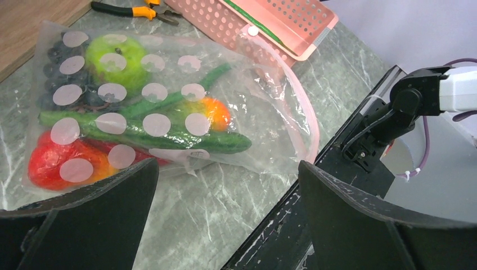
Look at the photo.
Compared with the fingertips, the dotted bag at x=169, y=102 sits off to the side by 6.8 centimetres to the left.
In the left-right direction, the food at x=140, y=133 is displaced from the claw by 8.9 centimetres to the left.
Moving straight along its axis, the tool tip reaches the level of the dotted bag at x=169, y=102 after 10.9 centimetres.
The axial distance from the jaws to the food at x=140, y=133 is 7.0 centimetres.
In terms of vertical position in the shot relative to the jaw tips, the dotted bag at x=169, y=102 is further up.
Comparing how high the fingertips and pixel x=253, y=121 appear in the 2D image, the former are lower.
